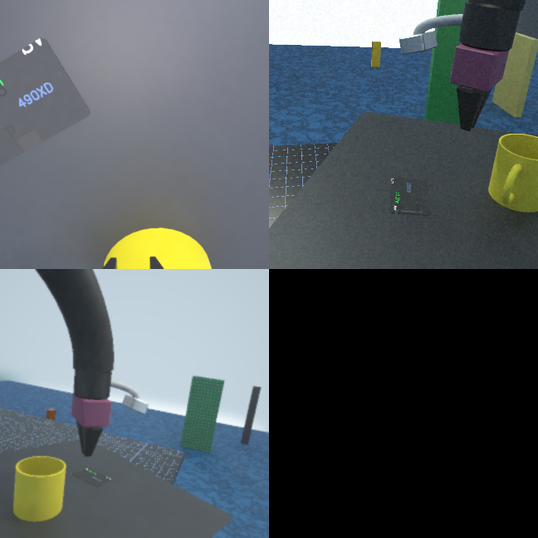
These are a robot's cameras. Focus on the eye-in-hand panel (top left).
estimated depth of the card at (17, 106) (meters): 0.19
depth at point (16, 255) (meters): 0.22
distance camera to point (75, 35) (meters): 0.17
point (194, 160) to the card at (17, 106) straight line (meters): 0.12
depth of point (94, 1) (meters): 0.17
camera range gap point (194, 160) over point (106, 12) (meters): 0.03
